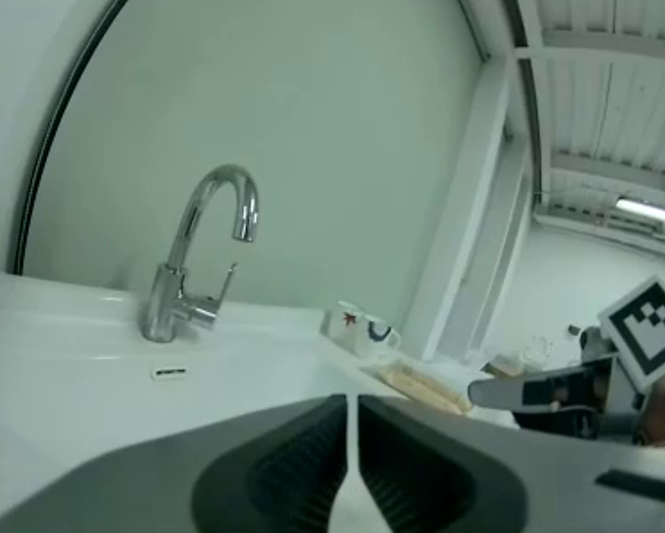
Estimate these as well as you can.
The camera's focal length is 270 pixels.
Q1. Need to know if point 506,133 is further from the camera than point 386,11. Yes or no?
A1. Yes

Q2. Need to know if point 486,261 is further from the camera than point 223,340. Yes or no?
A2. Yes

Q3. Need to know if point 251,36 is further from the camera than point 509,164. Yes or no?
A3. No

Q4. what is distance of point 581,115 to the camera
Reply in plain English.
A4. From the viewpoint of this photo, point 581,115 is 1.66 m away.

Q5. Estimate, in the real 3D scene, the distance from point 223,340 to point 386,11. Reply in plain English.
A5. The estimated distance from point 386,11 to point 223,340 is 1.10 m.

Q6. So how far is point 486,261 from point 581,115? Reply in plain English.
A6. The distance of point 486,261 from point 581,115 is about 1.65 m.

